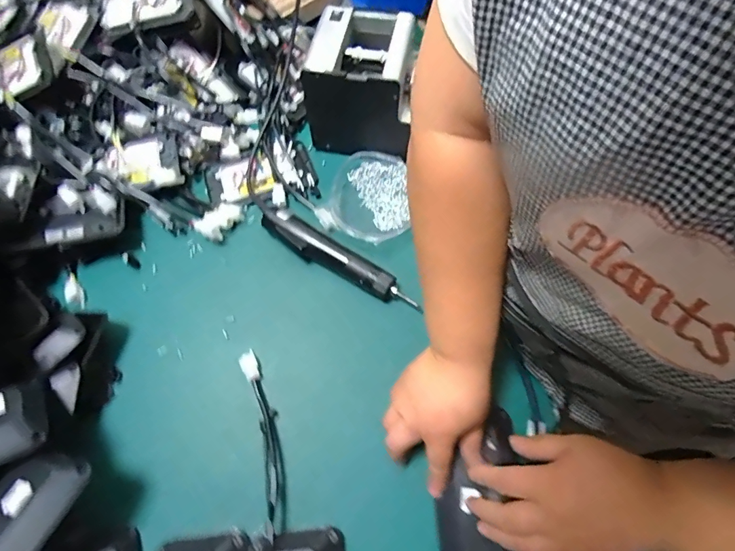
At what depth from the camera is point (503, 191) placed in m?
0.325

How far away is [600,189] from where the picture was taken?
21.4 cm

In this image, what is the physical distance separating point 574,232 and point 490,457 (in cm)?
29.1

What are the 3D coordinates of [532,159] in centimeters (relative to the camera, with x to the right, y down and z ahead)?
(9.3, -6.6, 23.9)

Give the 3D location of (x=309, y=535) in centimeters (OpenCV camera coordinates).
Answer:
(-5.9, 26.3, 42.1)

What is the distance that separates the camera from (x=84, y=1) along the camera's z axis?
59.7 cm

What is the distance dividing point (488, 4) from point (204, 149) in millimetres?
511

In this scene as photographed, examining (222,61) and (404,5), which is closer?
(222,61)

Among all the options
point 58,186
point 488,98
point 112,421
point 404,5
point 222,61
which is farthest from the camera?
point 404,5

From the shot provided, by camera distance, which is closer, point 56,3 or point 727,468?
point 727,468

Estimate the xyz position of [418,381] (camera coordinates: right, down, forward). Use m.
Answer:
(0.049, 0.102, 0.405)

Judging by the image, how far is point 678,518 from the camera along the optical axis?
0.286 meters

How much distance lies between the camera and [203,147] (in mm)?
614

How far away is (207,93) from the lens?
0.633 meters

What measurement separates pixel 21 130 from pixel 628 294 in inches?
29.58

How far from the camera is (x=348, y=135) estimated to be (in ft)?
2.011

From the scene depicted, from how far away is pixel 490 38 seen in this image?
22.2 centimetres

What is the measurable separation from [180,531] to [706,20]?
55.1 cm

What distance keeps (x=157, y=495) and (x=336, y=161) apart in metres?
0.480

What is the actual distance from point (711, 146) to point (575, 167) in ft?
0.185

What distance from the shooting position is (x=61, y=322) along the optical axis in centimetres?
47.7

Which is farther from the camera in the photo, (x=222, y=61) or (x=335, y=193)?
(x=222, y=61)

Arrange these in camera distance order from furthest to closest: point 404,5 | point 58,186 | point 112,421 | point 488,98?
point 404,5
point 58,186
point 112,421
point 488,98
